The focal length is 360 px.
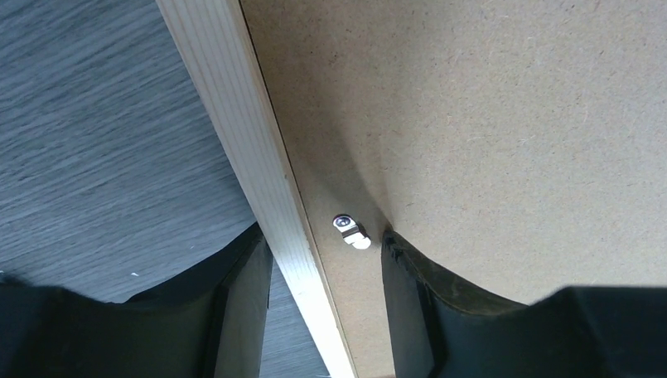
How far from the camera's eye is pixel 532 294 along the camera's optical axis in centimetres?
20.2

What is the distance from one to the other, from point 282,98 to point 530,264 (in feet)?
0.501

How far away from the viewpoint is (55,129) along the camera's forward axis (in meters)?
0.114

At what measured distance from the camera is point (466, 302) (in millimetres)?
71

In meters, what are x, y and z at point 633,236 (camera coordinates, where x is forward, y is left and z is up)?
(0.171, -0.146, -0.023)

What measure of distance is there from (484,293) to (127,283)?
168 millimetres

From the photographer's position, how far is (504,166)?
0.132 metres

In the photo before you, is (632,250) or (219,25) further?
(632,250)

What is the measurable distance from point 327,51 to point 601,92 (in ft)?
0.288

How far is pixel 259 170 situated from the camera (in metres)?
0.111

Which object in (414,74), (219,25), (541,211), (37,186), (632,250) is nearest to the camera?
(219,25)

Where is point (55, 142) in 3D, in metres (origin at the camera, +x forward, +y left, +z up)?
(0.117, 0.091, 0.015)

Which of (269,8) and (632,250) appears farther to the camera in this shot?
(632,250)

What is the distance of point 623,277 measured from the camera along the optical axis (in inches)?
7.74

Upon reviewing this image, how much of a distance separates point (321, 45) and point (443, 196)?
78 mm

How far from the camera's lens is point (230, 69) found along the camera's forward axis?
0.290 ft

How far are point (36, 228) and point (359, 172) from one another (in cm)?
13.2

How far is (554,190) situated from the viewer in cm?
14.3

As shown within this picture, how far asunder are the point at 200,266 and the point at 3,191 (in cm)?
9.1

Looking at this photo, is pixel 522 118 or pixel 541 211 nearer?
pixel 522 118

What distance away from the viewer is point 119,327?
1.76 inches

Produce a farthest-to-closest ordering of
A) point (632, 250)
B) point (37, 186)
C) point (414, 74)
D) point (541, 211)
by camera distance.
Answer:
point (632, 250), point (541, 211), point (37, 186), point (414, 74)

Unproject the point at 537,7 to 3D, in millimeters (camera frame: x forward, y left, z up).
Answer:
(92, -53, 47)
